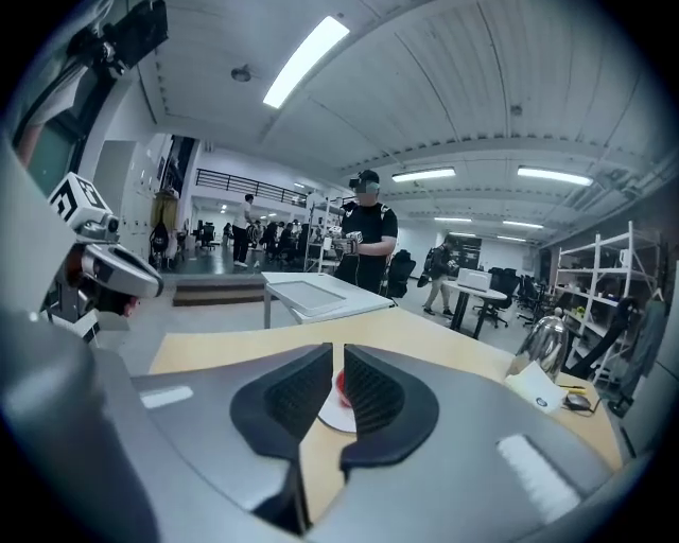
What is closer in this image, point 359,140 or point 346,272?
point 346,272

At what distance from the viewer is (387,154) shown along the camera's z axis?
2512 mm

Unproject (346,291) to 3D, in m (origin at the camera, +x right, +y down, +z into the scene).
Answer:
(0.042, 0.170, 1.020)

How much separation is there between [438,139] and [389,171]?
1.42 meters

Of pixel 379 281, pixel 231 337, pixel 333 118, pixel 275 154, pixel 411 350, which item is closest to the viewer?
pixel 231 337

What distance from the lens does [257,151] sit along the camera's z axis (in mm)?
2472

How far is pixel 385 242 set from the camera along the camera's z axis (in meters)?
1.11

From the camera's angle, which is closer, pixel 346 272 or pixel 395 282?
pixel 346 272

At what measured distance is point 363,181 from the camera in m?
1.07

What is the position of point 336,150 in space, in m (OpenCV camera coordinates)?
(-0.056, -2.163, 2.642)

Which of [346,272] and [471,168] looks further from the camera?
[471,168]

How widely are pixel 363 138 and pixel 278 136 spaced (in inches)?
58.41

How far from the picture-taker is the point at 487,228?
3.97m

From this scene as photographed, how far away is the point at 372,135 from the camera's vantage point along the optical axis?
6.787 feet

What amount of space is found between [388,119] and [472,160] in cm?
161.8

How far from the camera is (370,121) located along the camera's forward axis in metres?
1.77

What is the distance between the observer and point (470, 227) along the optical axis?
14.136 ft

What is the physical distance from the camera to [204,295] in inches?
74.29

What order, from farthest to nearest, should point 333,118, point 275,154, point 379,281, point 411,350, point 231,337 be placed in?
point 275,154 → point 333,118 → point 379,281 → point 411,350 → point 231,337

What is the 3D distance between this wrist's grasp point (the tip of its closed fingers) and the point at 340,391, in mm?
228

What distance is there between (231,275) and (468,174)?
192.08 inches

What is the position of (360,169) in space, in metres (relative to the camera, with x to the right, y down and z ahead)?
(0.425, -1.999, 3.044)

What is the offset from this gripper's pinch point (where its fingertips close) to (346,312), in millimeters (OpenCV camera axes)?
(36, 160, 592)

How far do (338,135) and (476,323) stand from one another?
4.17m

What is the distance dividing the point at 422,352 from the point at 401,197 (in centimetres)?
472.1

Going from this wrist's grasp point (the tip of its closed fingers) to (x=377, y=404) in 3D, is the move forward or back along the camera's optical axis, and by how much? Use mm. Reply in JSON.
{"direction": "back", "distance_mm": 50}

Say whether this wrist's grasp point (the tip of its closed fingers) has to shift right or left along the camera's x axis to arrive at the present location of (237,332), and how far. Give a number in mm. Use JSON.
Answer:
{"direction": "left", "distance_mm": 308}
